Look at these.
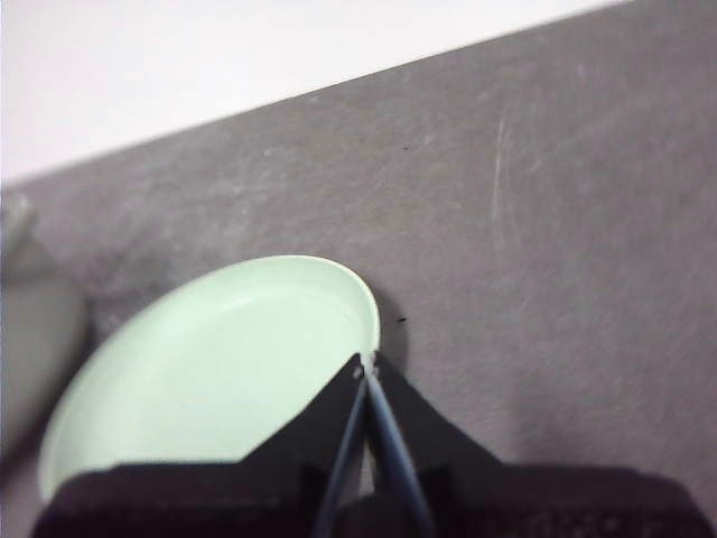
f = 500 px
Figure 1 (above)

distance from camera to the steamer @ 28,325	313 millimeters
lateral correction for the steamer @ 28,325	208 millimeters to the left
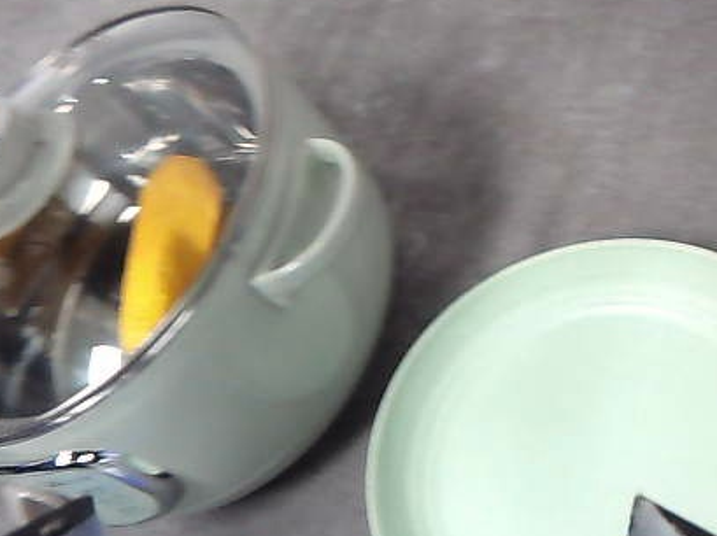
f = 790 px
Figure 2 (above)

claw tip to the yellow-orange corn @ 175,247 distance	318 millimeters
